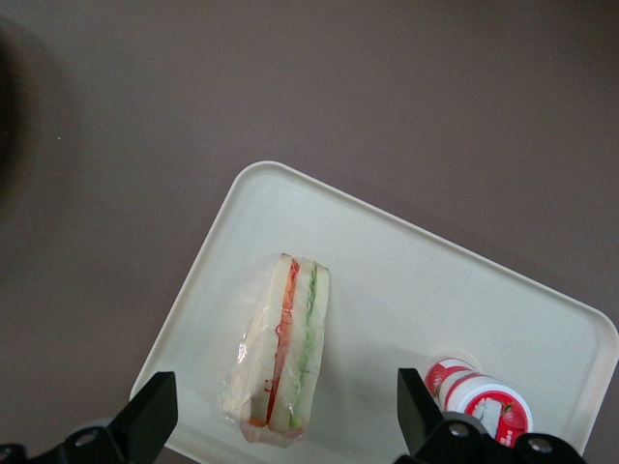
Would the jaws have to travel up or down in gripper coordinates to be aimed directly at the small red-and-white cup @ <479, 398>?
Down.
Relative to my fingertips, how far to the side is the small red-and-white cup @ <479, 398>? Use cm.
11.7 cm right.
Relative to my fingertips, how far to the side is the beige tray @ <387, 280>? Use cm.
8.0 cm right.
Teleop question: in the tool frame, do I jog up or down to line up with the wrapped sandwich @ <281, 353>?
Down.
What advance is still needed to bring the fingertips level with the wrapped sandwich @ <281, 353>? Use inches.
3.0 in.
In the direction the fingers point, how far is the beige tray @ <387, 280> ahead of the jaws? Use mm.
171 mm.
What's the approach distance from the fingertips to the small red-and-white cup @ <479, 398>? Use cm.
6.1 cm.
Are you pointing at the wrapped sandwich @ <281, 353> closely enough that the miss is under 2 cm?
Nope.
